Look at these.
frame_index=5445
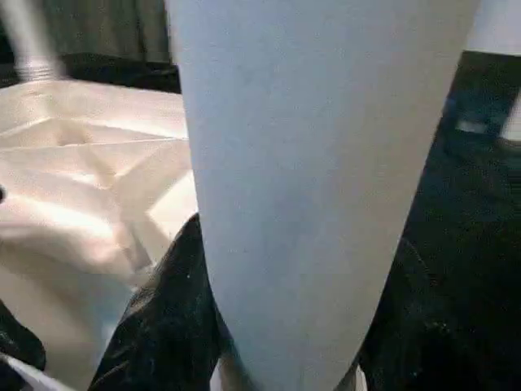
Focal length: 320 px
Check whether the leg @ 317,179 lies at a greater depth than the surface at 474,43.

no

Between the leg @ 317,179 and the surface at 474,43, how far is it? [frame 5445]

0.495 m

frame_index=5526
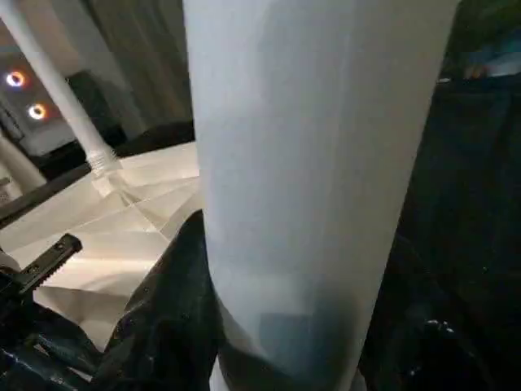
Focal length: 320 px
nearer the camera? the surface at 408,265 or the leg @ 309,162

the leg @ 309,162

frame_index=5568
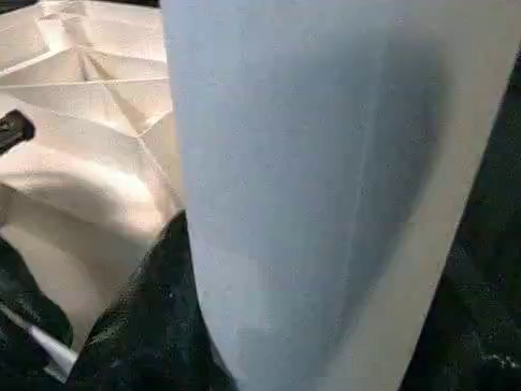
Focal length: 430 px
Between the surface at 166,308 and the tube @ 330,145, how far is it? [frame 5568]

0.038 m

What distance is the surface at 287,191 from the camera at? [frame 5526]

0.051 m

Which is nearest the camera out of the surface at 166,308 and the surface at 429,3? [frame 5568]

the surface at 429,3

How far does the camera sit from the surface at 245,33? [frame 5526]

0.042 m

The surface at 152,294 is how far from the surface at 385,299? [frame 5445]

0.050 m

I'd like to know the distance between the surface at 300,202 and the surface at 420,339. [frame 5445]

0.036 m

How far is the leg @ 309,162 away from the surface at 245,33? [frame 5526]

0.020 m

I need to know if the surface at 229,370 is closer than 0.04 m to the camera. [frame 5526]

no

